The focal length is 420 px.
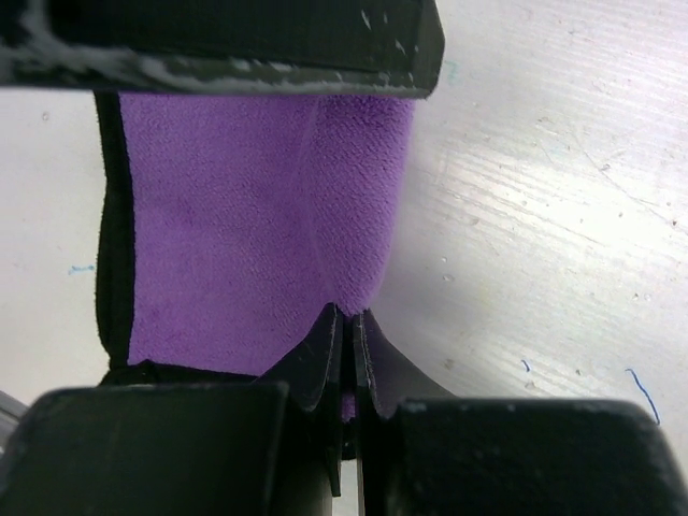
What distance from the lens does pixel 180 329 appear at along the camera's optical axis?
0.603 ft

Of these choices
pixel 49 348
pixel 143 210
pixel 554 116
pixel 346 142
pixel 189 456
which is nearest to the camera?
pixel 189 456

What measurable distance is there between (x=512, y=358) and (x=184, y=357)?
139mm

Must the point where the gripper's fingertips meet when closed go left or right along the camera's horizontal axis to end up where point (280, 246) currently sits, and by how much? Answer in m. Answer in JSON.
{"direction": "left", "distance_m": 0.028}

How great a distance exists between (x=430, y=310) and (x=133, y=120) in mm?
153

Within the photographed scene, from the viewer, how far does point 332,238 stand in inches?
5.59

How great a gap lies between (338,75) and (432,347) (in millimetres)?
131

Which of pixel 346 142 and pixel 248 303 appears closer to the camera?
pixel 346 142

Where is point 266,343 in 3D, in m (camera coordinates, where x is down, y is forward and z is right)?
(0.032, 0.175, -0.036)

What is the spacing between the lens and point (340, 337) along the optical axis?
0.371 feet

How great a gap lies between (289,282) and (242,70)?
0.123 meters

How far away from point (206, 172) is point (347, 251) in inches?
3.03

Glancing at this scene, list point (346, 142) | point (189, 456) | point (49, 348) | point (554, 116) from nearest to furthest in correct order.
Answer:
point (189, 456) → point (346, 142) → point (554, 116) → point (49, 348)

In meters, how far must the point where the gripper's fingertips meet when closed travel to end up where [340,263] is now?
0.020

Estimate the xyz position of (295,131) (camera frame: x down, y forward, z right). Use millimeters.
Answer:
(-53, 167, -23)

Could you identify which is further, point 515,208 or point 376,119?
point 515,208

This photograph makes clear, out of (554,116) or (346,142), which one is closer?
(346,142)

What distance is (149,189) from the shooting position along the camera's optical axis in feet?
0.604

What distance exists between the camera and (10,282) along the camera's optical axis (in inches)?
8.73

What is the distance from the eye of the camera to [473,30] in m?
0.169

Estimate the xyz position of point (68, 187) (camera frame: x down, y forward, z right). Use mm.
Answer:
(-39, 212, -144)

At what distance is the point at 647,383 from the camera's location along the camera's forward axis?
0.161m

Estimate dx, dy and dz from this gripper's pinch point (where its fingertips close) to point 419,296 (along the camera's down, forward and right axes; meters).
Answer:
(-0.005, 0.029, 0.030)

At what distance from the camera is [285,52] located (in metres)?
0.062

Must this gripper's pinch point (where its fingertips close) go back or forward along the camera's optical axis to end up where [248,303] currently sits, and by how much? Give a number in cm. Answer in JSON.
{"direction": "forward", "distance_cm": 2.6}

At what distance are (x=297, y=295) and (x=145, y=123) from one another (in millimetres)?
101

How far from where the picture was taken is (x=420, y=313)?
0.178 metres
